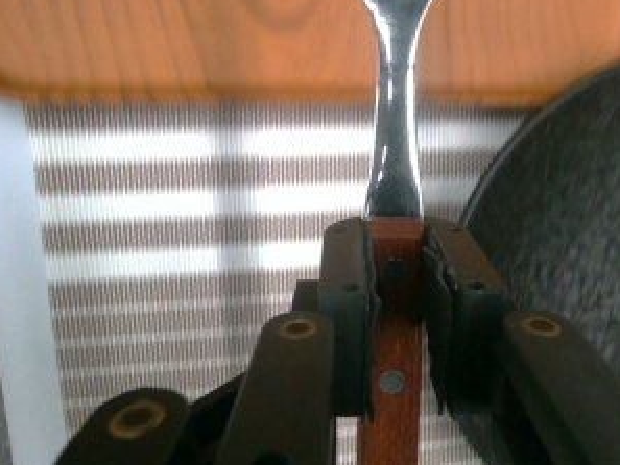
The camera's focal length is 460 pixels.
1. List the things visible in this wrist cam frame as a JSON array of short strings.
["black gripper fingers", "metal utensil with a red-brown wooden handle", "dark round-edged object", "striped woven mat", "orange-brown wood surface", "pale strip along the left edge"]
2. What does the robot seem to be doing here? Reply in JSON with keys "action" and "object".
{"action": "gripping or about to grip", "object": "wooden handle of a metal utensil"}
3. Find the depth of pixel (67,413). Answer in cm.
around 19.4 centimetres
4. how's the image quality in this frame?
It's a bit soft and low-res, with bright glare bands across the striped surface.
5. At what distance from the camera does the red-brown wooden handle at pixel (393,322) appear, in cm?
around 9.4 centimetres
